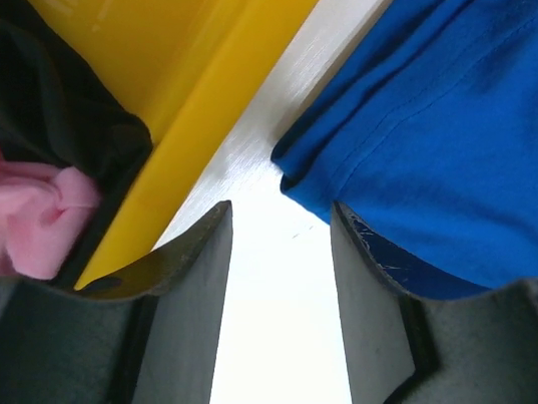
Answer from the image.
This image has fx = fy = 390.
Where would you grab the blue cloth @ [456, 128], its right or left side, to pull it out toward the nearest side edge of the image? right
Suppose two copies of the blue cloth @ [456, 128] slid sideways at the same speed in opposite directions. Which way, left or right, is the one that exits the photo last going? left
